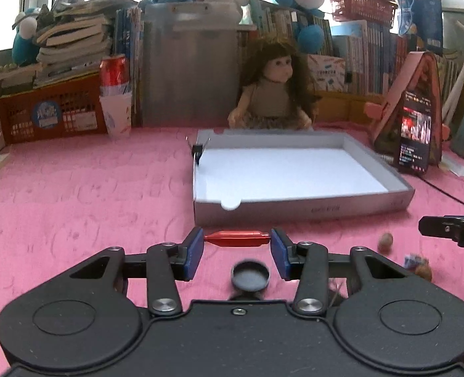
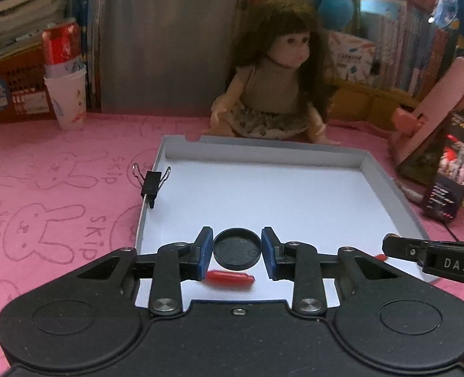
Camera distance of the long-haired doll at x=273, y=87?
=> 349 mm
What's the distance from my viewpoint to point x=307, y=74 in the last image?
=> 342 mm
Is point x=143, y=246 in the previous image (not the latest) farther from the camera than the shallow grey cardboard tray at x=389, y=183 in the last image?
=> no
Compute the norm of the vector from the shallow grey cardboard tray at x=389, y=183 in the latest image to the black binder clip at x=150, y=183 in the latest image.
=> 297 mm
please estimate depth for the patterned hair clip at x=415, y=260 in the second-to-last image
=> 199 mm
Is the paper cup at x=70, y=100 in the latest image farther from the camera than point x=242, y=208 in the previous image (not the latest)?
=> yes
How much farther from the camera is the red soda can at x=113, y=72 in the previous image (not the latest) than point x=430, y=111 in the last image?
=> 106 mm
